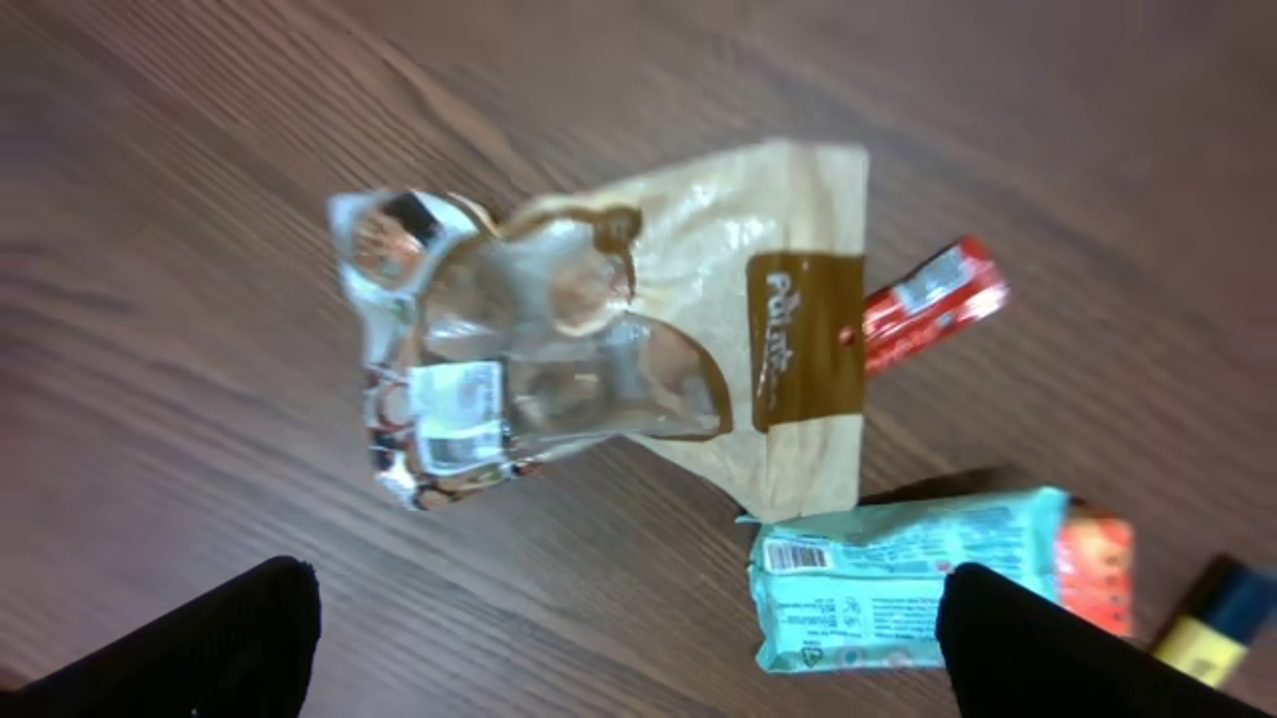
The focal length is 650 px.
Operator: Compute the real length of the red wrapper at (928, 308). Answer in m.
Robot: 0.063 m
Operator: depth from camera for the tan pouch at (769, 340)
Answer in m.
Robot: 0.251 m
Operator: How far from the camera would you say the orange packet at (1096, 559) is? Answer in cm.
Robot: 27.4 cm
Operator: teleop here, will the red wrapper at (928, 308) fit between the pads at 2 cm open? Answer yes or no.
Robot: No
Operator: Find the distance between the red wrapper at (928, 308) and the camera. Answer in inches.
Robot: 10.9 in
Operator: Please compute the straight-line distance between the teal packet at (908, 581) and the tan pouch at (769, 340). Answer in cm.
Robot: 12.0 cm
